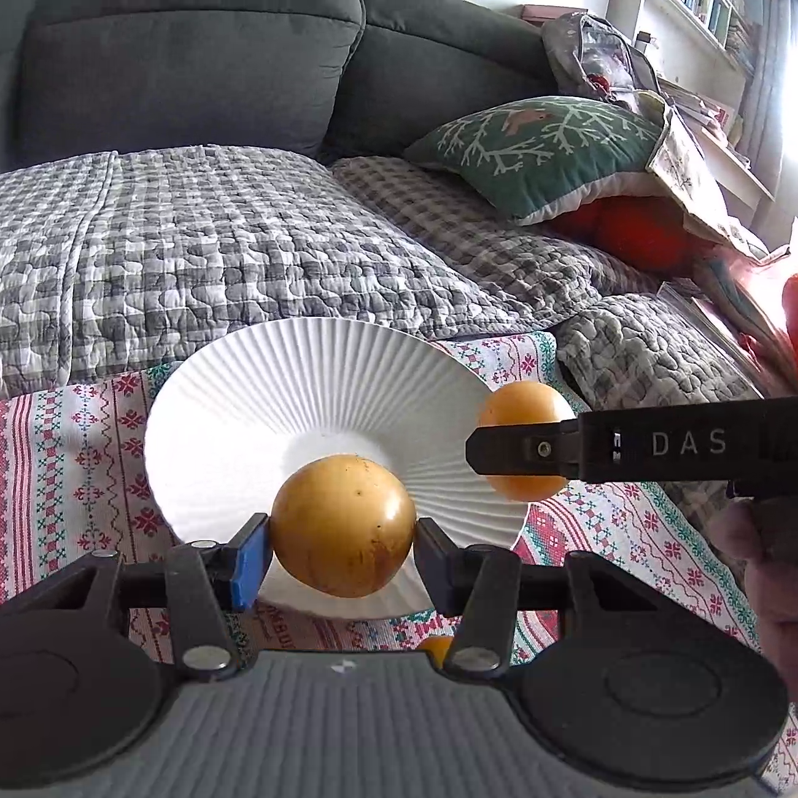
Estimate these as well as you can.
Q1. For a person standing where the camera is and facing the same way, which hand, left or right, is nearer to the white ribbed plate at 275,397?
A1. Left.

Q2. A puck slides from the white ribbed plate at 275,397 horizontally toward the right border of the image. Will it go over the image's central vertical line?
A2. Yes.

